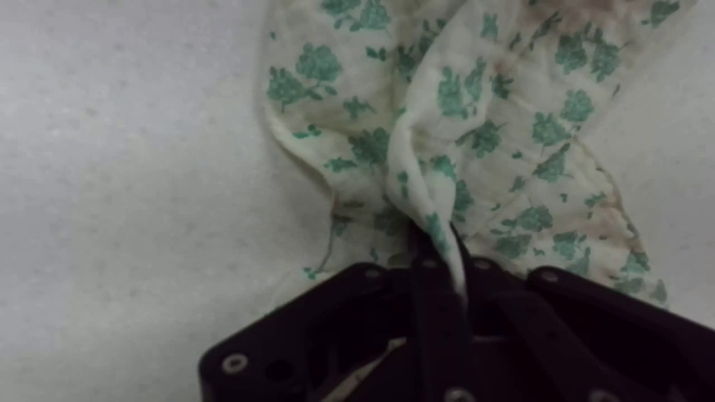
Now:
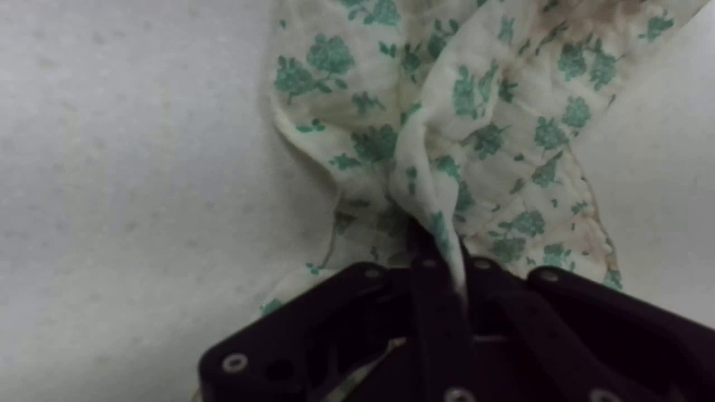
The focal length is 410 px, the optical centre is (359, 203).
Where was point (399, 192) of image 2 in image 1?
moved
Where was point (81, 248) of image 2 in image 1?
out of view
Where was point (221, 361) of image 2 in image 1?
on the gripper
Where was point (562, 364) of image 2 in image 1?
on the gripper
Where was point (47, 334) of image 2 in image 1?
out of view
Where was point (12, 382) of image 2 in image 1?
out of view
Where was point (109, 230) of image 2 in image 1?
out of view
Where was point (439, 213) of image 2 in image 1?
moved
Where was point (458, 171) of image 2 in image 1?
moved
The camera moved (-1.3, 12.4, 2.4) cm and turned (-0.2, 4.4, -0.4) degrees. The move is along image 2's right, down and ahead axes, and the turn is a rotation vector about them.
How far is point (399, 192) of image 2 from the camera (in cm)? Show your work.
In image 1: it moved, so can't triangulate
Depth ≈ 14.6 cm
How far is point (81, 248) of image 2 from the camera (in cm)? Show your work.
In image 1: out of view, so can't triangulate
Depth ≈ 14.1 cm
